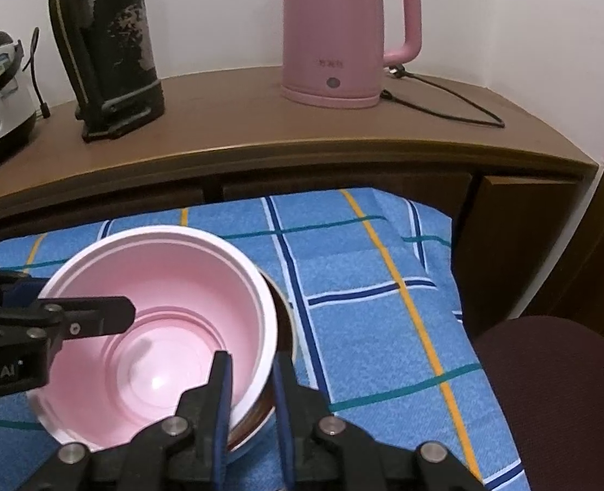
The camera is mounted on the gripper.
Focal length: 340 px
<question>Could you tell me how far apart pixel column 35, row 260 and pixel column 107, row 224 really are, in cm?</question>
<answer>7.8 centimetres</answer>
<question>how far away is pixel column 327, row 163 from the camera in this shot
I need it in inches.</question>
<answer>12.6 inches</answer>
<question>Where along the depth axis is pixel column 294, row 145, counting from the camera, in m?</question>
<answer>0.305 metres</answer>
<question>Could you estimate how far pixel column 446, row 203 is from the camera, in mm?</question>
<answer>369 millimetres</answer>
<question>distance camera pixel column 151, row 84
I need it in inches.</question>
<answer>13.2 inches</answer>
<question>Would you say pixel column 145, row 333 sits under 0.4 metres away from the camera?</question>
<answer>yes</answer>
